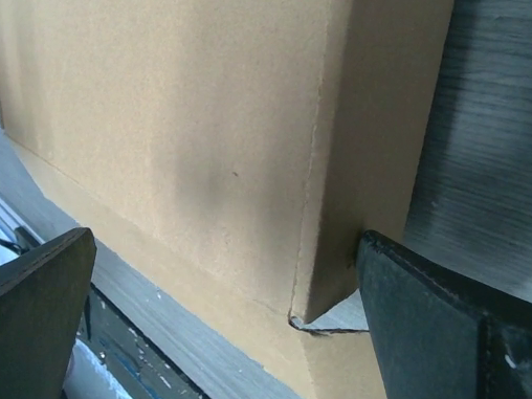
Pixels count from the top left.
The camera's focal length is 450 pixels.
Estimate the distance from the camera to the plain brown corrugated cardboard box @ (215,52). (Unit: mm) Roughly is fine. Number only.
139

